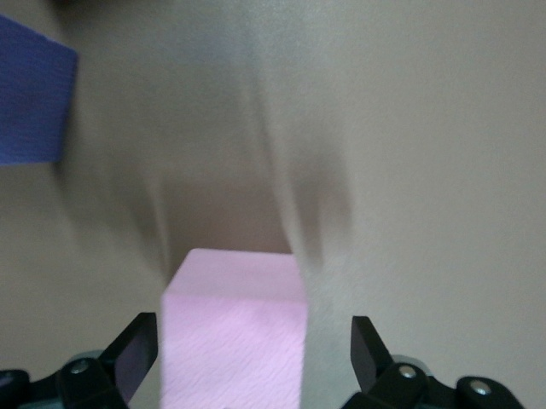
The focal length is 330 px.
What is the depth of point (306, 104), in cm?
17.9
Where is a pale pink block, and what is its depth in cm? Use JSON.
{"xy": [234, 321], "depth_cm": 12.1}
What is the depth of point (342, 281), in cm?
20.0
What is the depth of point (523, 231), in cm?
19.8
